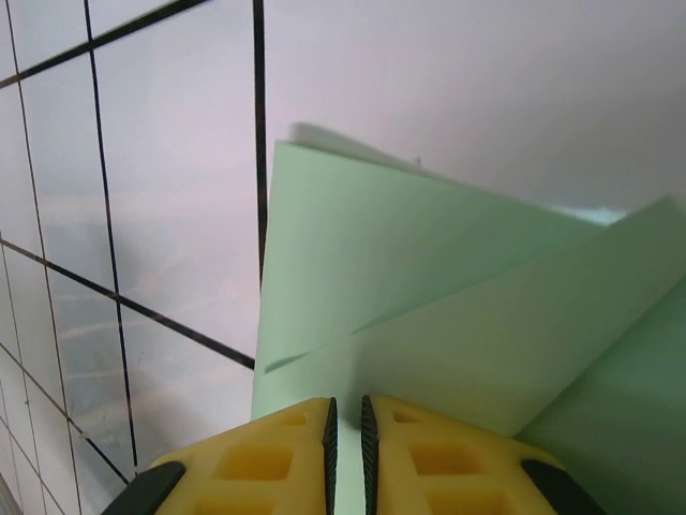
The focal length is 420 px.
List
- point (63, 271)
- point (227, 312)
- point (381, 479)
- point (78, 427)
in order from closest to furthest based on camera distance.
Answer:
point (381, 479) < point (227, 312) < point (63, 271) < point (78, 427)

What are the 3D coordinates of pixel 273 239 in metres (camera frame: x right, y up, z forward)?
(-0.017, 0.006, 0.108)

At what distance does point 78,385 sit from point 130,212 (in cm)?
13.9

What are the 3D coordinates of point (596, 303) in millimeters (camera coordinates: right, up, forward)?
(38, -6, 62)

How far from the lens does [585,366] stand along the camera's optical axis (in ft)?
0.212

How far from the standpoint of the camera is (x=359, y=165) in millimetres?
87

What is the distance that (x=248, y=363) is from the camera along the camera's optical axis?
124mm

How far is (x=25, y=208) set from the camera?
0.254 meters

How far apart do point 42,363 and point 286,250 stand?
274 millimetres

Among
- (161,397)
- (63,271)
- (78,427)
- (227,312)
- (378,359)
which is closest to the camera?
(378,359)

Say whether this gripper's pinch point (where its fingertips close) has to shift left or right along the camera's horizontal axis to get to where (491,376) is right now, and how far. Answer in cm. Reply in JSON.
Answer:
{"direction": "right", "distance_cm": 2.4}

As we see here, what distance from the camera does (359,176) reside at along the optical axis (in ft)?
0.286

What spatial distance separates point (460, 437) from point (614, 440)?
2.3cm

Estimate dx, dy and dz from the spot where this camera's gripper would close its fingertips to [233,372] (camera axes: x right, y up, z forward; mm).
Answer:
(-36, 0, 37)

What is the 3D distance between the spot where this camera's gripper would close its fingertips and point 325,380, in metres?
0.012

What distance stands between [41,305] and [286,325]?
23.6 centimetres

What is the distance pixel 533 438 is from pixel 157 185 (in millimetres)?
131

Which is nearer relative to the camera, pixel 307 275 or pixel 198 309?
pixel 307 275

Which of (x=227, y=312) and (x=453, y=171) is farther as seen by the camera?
(x=227, y=312)

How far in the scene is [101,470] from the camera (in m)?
0.238

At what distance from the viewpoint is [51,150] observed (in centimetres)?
20.7

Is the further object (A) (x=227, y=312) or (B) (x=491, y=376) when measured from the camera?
(A) (x=227, y=312)

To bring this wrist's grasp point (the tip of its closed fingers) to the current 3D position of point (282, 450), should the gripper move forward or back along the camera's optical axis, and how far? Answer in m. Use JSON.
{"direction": "back", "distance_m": 0.024}

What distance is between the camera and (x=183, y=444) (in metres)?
0.162

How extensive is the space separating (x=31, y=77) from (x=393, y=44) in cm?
21.6

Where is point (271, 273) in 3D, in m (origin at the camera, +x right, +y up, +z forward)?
(-0.018, -0.003, 0.110)

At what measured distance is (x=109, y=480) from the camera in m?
0.230
